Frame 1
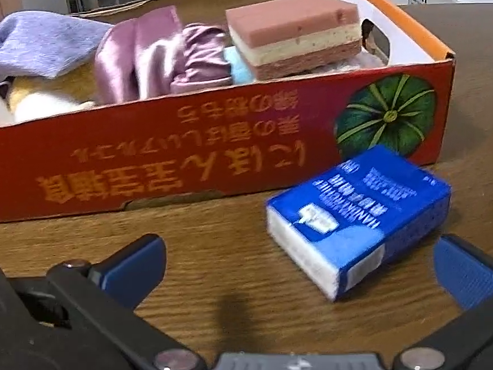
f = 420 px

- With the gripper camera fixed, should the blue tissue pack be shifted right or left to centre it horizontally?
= left
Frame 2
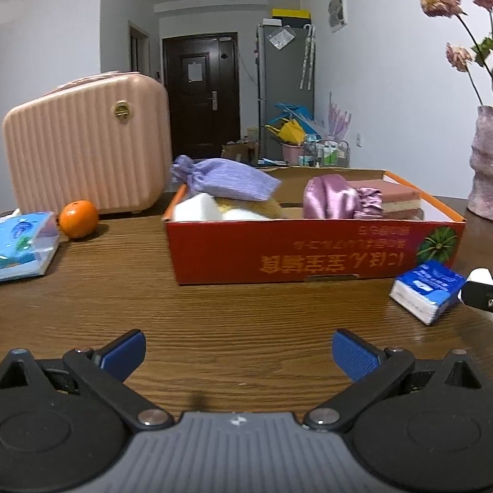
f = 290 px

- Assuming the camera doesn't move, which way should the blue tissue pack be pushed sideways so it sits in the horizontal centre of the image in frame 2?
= right
